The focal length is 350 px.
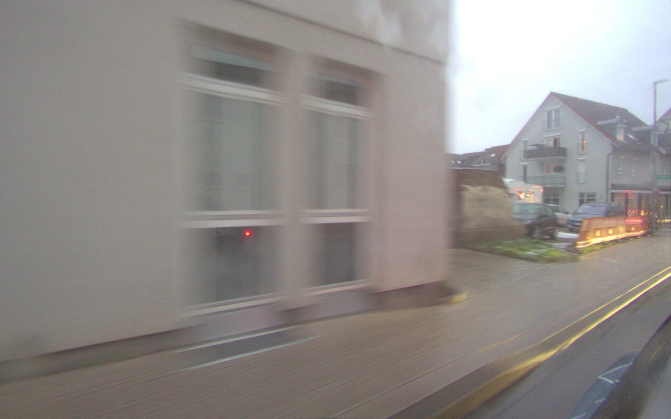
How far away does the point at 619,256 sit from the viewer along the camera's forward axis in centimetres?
1016

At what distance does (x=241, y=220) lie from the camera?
3623 mm

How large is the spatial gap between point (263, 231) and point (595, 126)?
39.6 m

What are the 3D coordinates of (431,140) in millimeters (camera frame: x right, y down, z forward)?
(1389, -865, 4799)

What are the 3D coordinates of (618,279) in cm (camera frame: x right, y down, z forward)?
(586, 146, 708)

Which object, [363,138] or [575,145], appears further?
[575,145]

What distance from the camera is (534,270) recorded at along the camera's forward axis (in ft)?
25.1

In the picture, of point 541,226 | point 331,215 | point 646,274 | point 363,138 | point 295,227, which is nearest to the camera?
point 295,227

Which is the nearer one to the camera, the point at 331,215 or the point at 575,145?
the point at 331,215

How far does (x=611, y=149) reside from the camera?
1254 inches

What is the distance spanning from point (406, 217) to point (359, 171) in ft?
2.85

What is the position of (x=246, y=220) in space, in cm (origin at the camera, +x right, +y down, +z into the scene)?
(-89, 16, 366)

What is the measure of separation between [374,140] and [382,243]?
1.29 m

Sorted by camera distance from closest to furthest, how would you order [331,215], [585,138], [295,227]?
[295,227], [331,215], [585,138]

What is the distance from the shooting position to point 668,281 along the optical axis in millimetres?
7280

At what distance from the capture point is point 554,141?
1446 inches

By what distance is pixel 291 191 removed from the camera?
3.71 m

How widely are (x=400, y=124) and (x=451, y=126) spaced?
0.99 metres

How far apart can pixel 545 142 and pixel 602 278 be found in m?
35.1

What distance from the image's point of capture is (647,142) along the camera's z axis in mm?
33363

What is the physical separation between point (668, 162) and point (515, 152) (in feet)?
46.6

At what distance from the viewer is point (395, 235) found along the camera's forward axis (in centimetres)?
448

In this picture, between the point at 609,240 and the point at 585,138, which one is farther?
the point at 585,138
